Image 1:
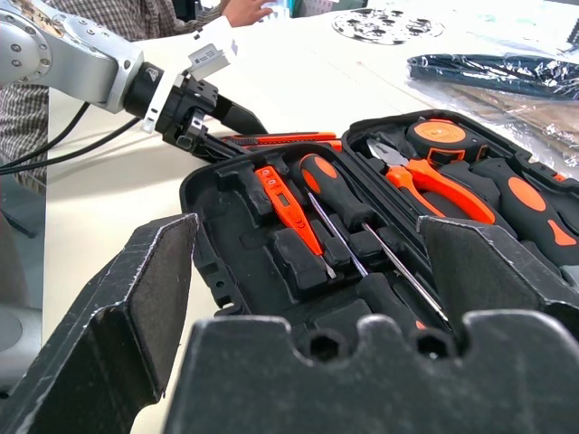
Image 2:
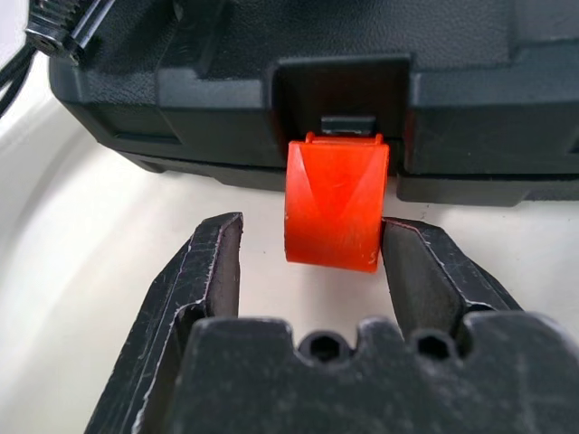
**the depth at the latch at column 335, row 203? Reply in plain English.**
Its depth is about 0.098 meters.

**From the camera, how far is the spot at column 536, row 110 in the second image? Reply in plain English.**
I'd say 0.076 meters.

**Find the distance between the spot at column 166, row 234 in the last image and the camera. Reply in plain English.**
It's 0.159 meters away.

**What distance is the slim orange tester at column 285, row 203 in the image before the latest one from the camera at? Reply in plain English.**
Depth: 0.278 meters.

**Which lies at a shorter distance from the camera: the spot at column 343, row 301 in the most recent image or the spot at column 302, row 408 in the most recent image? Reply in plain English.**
Pretty sure it's the spot at column 302, row 408 in the most recent image.

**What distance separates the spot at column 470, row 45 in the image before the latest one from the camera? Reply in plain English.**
Depth: 0.602 meters.

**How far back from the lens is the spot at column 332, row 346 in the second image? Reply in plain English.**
The camera is 0.061 meters from the spot at column 332, row 346 in the second image.

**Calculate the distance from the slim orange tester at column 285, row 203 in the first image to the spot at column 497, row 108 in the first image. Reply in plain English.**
roughly 0.302 meters

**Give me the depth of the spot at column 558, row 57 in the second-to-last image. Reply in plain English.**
0.401 meters, roughly.

